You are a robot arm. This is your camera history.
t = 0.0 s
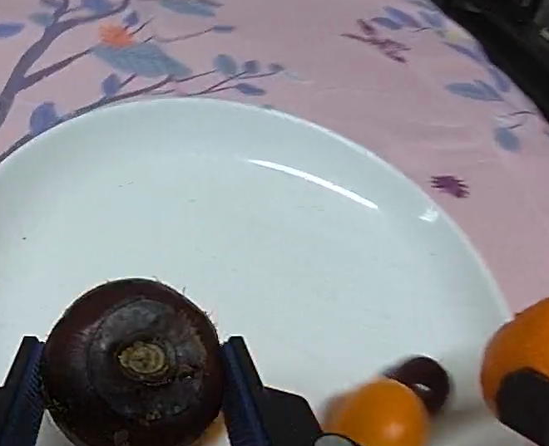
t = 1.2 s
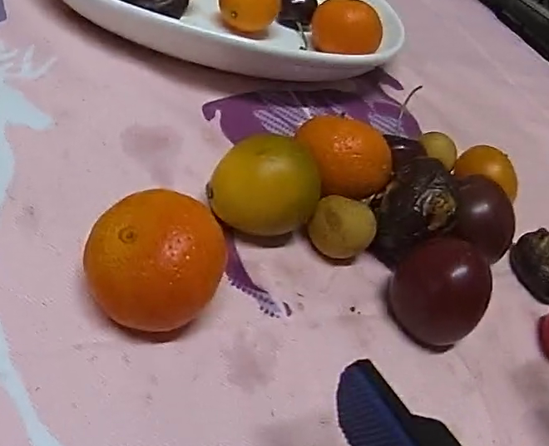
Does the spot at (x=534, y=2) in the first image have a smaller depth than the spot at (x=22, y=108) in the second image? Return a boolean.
False
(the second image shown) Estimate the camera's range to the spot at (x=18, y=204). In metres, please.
0.168
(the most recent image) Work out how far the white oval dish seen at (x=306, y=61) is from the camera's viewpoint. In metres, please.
0.244
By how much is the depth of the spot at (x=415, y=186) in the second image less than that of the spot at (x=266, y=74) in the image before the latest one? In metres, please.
0.167
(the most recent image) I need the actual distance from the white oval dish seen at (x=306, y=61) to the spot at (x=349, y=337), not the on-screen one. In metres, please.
0.136
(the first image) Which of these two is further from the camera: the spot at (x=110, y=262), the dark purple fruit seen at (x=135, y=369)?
spot at (x=110, y=262)
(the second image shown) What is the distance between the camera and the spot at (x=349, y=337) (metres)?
0.178
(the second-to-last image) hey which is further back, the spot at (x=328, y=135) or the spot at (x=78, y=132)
spot at (x=328, y=135)
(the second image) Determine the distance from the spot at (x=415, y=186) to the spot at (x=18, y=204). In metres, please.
0.151
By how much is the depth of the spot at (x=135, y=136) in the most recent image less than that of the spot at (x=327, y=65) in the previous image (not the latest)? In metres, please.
0.192
